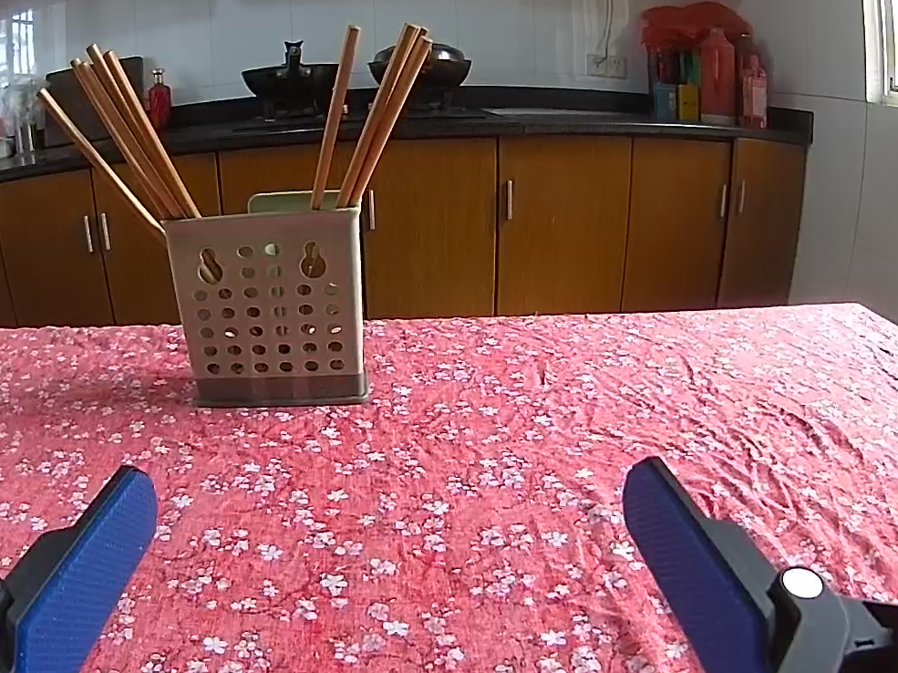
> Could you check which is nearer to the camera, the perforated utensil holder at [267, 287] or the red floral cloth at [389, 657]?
the red floral cloth
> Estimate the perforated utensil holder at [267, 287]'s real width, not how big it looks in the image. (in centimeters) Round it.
13 cm
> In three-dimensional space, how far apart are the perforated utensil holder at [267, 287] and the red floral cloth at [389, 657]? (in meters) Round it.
0.25 m
